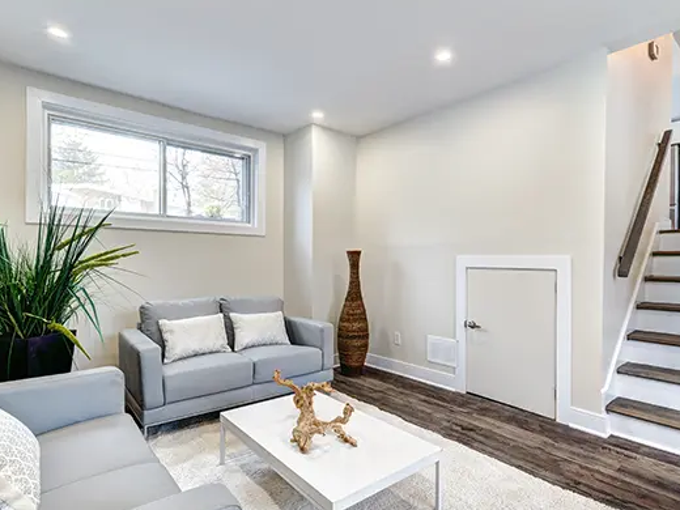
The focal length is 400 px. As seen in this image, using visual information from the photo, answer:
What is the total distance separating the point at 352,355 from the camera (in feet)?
13.2

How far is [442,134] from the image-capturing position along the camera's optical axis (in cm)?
373

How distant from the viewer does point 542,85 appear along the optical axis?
3.02 meters

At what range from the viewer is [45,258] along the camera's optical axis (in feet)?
7.84

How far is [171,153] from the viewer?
3.98 metres

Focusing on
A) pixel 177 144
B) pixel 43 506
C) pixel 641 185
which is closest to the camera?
pixel 43 506

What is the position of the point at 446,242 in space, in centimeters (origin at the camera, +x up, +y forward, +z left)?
(11, 369, -99)

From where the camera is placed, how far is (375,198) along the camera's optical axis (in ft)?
14.5

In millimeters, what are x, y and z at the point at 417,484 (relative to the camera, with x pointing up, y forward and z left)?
(-1190, 2042, -404)

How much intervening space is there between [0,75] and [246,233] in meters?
2.24

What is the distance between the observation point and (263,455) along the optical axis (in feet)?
6.04

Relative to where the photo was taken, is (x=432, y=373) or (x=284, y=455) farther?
(x=432, y=373)

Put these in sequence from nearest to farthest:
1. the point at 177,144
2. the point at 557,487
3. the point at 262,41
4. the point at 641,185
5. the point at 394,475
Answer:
the point at 394,475 < the point at 557,487 < the point at 262,41 < the point at 641,185 < the point at 177,144

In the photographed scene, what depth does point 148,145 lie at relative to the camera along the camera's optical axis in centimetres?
384

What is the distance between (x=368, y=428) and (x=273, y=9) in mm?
2386

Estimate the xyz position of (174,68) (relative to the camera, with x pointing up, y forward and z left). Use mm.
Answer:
(1405, 3063, 1245)

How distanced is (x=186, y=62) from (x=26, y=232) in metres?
1.78

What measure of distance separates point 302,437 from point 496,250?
227cm

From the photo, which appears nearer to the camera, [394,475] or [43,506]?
[43,506]

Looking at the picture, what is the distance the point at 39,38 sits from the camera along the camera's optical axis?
8.81 ft

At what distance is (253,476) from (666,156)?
4119mm

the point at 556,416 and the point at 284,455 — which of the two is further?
the point at 556,416

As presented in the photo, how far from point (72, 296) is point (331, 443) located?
1.83 metres
